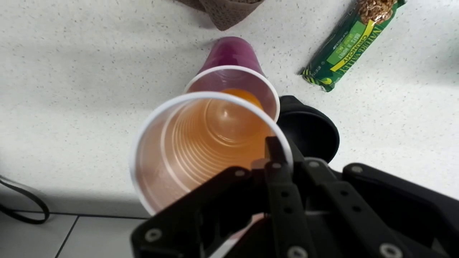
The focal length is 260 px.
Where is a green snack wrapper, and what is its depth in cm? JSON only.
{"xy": [365, 20], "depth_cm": 28.4}
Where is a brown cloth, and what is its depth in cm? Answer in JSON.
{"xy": [227, 12], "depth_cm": 26.2}
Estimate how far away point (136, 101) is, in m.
0.39
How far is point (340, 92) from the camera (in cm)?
36.6
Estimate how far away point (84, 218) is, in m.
0.57
